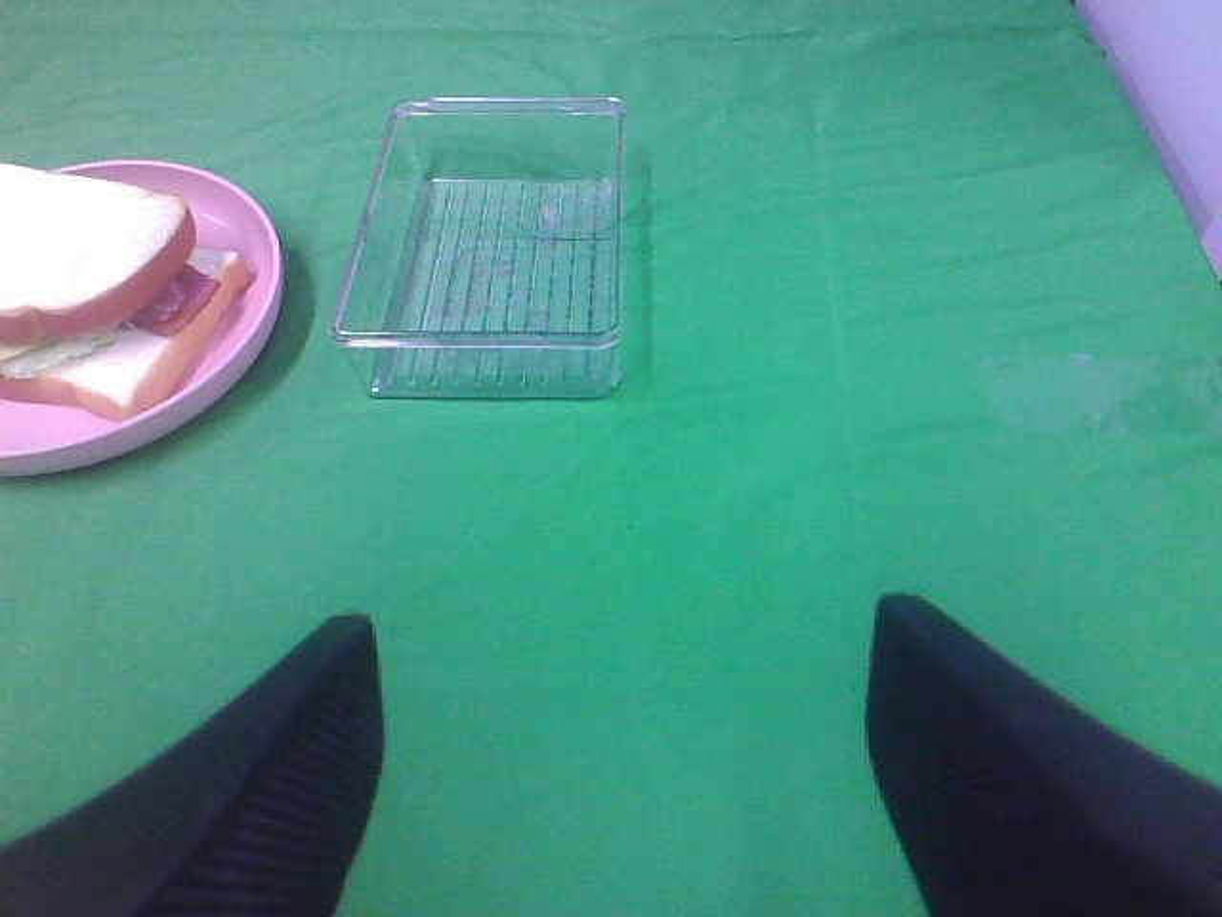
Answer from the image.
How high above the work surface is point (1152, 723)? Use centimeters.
0.0 centimetres.
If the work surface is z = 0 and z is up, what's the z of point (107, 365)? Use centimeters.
2.4 centimetres.
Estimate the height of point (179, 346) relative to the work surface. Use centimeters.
1.7 centimetres.
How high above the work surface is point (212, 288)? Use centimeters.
2.4 centimetres.
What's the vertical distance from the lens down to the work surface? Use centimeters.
35.3 centimetres.
